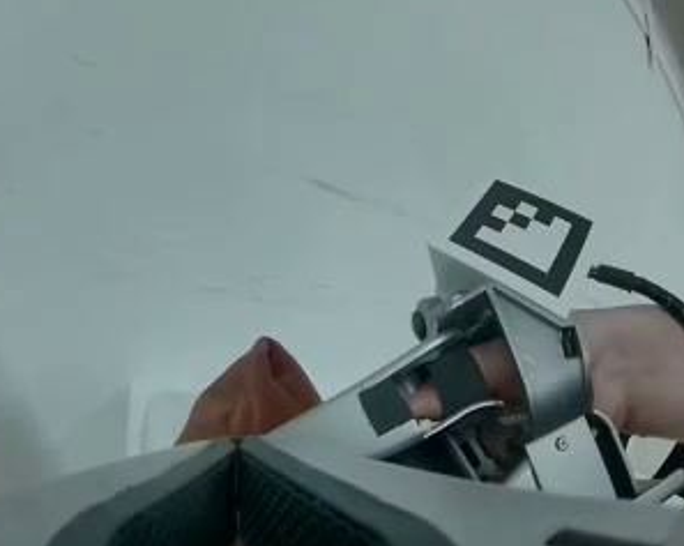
How much more remote from the camera is the surface at <272, 259> than the surface at <137, 178> (meters)?
Answer:
Around 0.102 m.
From where this photo was taken, how far away is the surface at <464, 125> (meters)?
Answer:
Around 0.575 m.
Which is further off, the surface at <127, 213> or the surface at <275, 226>?
Answer:
The surface at <275, 226>.
